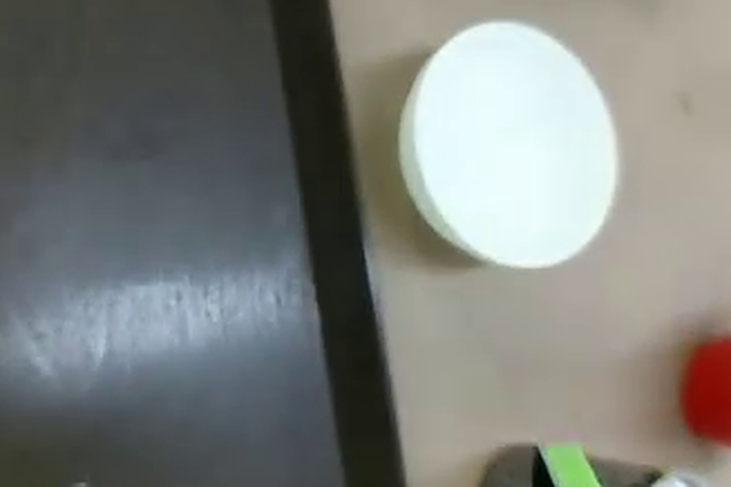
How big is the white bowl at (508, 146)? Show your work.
Real size ≈ 9.9 cm
Edges: (509, 21), (509, 266)
Apparent size = 266 − 21 = 245 px
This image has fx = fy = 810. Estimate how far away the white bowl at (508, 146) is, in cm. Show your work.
Distance = focal length × real size ÷ apparent size = 810 × 9.9 ÷ 245 = 32.7 cm
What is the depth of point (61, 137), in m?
0.32
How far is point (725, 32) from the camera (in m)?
0.45
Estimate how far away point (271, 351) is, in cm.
32.8
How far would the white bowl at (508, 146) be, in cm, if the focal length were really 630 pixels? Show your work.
Distance = focal length × real size ÷ apparent size = 630 × 9.9 ÷ 245 = 25.5 cm
